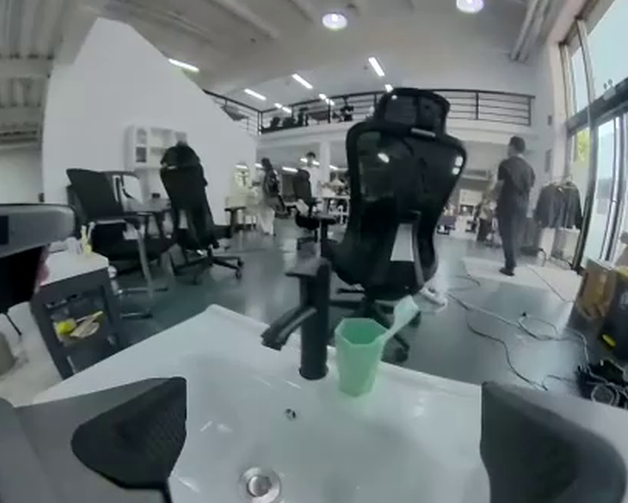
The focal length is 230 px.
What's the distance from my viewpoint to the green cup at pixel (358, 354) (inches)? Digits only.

10.5

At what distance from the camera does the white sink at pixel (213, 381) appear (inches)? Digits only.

12.4

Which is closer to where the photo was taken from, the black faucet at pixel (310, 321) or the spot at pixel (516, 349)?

black faucet at pixel (310, 321)

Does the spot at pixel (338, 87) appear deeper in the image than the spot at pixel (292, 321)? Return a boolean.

True

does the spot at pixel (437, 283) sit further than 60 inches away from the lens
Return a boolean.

True

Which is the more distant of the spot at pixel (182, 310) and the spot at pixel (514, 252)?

spot at pixel (514, 252)

